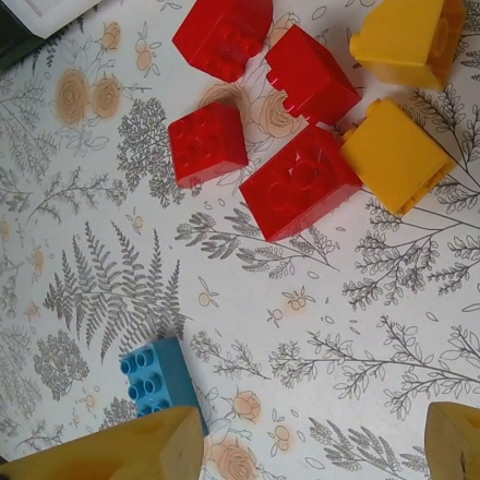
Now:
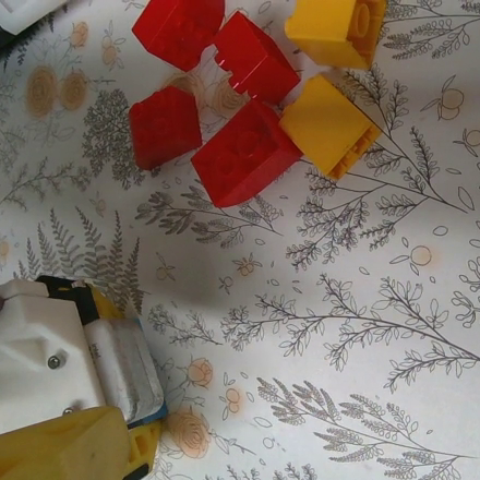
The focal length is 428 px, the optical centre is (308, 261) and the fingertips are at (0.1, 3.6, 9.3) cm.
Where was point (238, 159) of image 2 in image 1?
[293, 190]
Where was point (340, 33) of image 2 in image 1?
[419, 57]
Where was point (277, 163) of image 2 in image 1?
[337, 195]
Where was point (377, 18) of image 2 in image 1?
[455, 32]
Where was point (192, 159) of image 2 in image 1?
[240, 185]
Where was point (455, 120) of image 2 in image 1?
out of view
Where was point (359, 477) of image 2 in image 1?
out of view
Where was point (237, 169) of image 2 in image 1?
[292, 201]
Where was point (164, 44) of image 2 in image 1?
[208, 57]
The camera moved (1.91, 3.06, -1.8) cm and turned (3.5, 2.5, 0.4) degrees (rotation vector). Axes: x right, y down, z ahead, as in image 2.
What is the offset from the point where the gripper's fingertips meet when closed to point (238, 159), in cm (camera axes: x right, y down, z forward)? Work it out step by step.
In image 1: (293, 190)
Lens distortion: small
Without the rotation = (293, 190) rotated by (-3.5, -2.5, -0.4) degrees = (274, 217)
Disparity in y = 217 - 159 = 58 px
Pixels from centre = 217 - 261 = -44 px
Depth = (focal length · move down - pixels from centre · move ahead) / disparity = (428 · 3.06 - (-44) · (-1.8)) / 58 = (1309.68 - 79.2) / 58 = 1230.48 / 58 = 21.2 cm
Right of the camera = (x - centre x) · depth / focal length = (238 - 308) · 21.2 / 428 = -3.5 cm
Down from the camera = (y - centre y) · depth / focal length = (159 - 261) · 21.2 / 428 = -5.1 cm
Offset = (right, down, depth) - fingertips = (-3.5, -5.1, 21.2) - (0.1, 3.6, 9.3) = (-3.6, -8.7, 11.9) cm
Is that point where the fingertips would close? no
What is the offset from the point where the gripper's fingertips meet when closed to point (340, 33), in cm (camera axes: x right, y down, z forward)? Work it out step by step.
In image 1: (419, 57)
Lens distortion: small
Without the rotation = (419, 57) rotated by (-3.5, -2.5, -0.4) degrees = (395, 89)
Disparity in y = 89 - 33 = 56 px
Pixels from centre = 89 - 261 = -172 px
Depth = (focal length · move down - pixels from centre · move ahead) / disparity = (428 · 3.06 - (-172) · (-1.8)) / 56 = (1309.68 - 309.6) / 56 = 1000.08 / 56 = 17.9 cm
Right of the camera ≈ 1.4 cm
Down from the camera ≈ -9.7 cm
Offset = (right, down, depth) - fingertips = (1.4, -9.7, 17.9) - (0.1, 3.6, 9.3) = (1.3, -13.3, 8.6) cm
Is that point where the fingertips would close? no
